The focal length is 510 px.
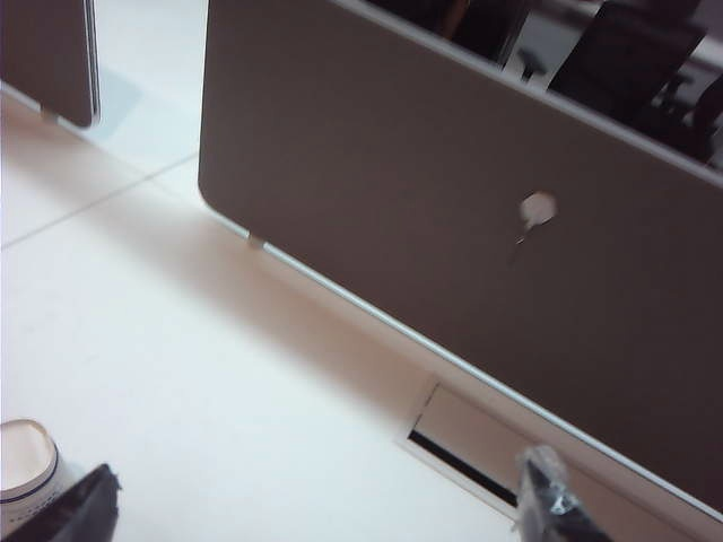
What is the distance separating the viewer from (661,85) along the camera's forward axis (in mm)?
2088

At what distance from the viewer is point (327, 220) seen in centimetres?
63.5

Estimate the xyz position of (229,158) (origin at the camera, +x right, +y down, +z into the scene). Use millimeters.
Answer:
(-176, -141, 657)

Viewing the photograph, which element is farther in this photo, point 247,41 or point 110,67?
point 110,67

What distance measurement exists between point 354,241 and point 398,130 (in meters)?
0.157

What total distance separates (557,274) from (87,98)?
0.670 m

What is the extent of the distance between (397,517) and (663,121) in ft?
9.392

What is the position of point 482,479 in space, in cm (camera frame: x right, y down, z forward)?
(12.5, 22.9, 56.3)

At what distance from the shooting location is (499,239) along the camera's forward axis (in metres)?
0.539

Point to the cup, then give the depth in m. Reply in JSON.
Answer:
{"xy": [23, 461], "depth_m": 0.355}

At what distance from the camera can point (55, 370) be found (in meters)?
0.519

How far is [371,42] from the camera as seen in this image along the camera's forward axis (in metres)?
0.495

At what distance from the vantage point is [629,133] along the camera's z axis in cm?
44.0

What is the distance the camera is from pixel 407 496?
20.75 inches

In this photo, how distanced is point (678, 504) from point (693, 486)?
35 millimetres

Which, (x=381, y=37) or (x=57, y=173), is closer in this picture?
(x=381, y=37)

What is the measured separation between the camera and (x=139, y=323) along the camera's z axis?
58.6 centimetres

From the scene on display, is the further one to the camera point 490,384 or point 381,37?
point 490,384
